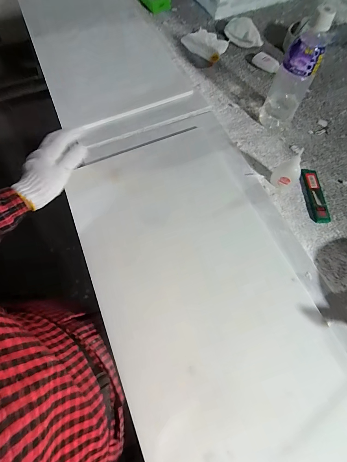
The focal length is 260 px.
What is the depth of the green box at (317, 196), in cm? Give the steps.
Edges: (305, 168), (322, 223)
Actual span ≈ 11.0 cm
Span in pixels = sqrt((322 - 305)^2 + (223 - 168)^2) = 58 px
Depth = focal length * actual span / span in pixels = 260 * 11.0 / 58 = 49.3 cm
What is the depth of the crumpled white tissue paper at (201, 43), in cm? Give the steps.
Edges: (186, 34), (223, 53)
Actual span ≈ 10.9 cm
Span in pixels = sqrt((223 - 186)^2 + (53 - 34)^2) = 42 px
Depth = focal length * actual span / span in pixels = 260 * 10.9 / 42 = 67.5 cm
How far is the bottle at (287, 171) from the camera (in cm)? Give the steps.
Edges: (270, 178), (302, 153)
Actual span ≈ 7.5 cm
Span in pixels = sqrt((302 - 270)^2 + (178 - 153)^2) = 41 px
Depth = focal length * actual span / span in pixels = 260 * 7.5 / 41 = 47.6 cm
